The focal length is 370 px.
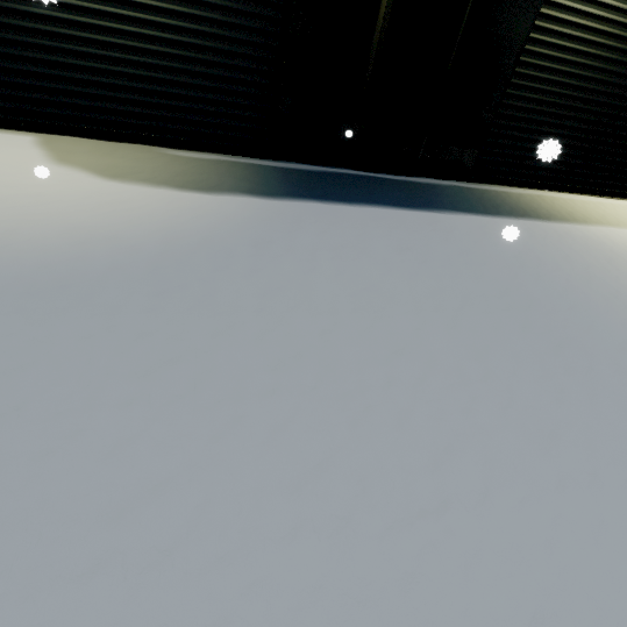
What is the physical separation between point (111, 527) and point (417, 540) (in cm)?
111

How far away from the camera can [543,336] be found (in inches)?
105

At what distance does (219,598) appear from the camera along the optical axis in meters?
1.25

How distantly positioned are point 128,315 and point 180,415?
2.46ft

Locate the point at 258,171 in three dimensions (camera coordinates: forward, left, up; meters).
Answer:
(4.25, 0.63, 1.66)

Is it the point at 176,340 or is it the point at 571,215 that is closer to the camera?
the point at 176,340

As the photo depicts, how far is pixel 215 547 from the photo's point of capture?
4.44 feet

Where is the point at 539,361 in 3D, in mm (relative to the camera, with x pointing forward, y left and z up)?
(2433, -1492, -307)

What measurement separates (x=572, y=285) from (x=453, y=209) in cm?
158

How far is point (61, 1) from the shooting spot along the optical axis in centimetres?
370

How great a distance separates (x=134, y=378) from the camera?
1822 millimetres

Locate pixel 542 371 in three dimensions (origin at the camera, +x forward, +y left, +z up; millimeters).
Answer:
(2365, -1471, -364)

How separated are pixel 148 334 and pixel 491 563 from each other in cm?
188

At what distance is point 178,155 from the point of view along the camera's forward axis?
4220 millimetres

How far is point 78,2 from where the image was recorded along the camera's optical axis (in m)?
3.73

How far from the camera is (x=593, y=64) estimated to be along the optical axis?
5.15 m

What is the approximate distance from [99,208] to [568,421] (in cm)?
358

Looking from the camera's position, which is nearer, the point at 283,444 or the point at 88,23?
the point at 283,444

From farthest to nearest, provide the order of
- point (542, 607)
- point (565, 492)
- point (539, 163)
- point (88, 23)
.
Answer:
point (539, 163) > point (88, 23) > point (565, 492) > point (542, 607)

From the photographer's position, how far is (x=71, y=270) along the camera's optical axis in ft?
7.72

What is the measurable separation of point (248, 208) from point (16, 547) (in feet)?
9.19

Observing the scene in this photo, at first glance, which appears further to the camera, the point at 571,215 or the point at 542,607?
the point at 571,215

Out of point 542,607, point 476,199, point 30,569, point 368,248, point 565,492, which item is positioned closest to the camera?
point 30,569
